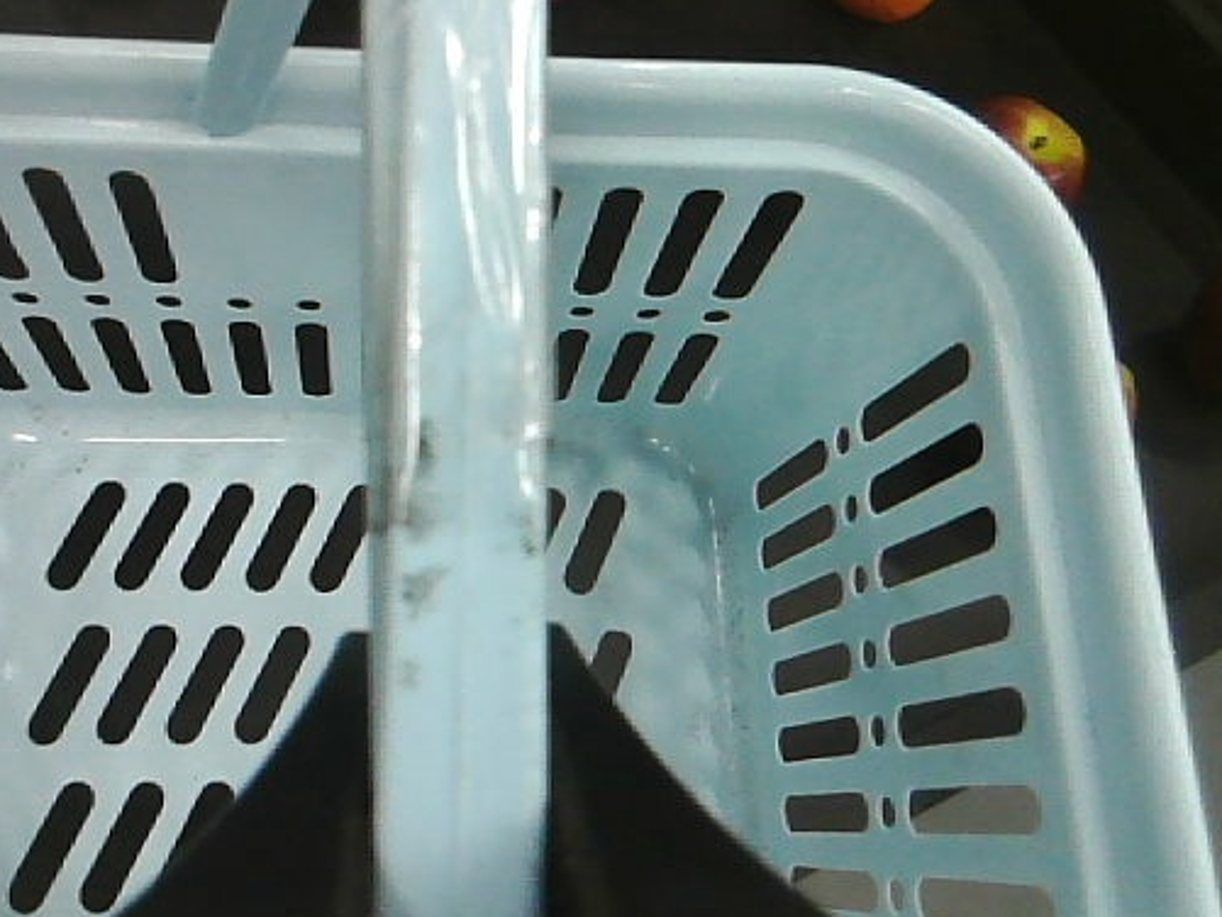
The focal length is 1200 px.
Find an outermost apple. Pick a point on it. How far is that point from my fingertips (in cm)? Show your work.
Where the fingertips would meet: pixel (459, 712), depth ≈ 12.0 cm
Outermost apple: pixel (1030, 128), depth ≈ 60.7 cm
Ahead = object depth - fingertip depth = 60.7 - 12.0 = 48.7 cm
Right of the fingertips ≈ 28.7 cm
Down from the fingertips ≈ -17.4 cm
Total distance = sqrt(ahead^2 + right^2 + down^2) = sqrt(48.7^2 + 28.7^2 + (-17.4)^2) = 59.1 cm
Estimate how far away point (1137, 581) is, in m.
0.198
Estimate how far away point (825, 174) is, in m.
0.236
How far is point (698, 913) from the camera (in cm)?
7.0
